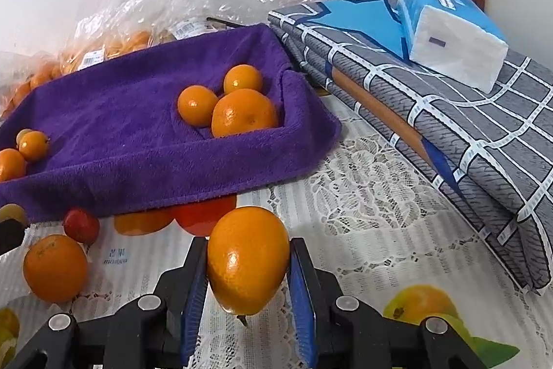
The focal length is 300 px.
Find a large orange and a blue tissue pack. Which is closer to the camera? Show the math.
Large orange: at (246, 258), depth ≈ 9.8 cm
Blue tissue pack: at (448, 33), depth ≈ 18.3 cm
Compare the depths: 9.8 < 18.3
Answer: large orange
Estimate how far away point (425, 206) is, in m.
0.149
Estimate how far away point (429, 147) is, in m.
0.149
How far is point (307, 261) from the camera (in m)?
0.100
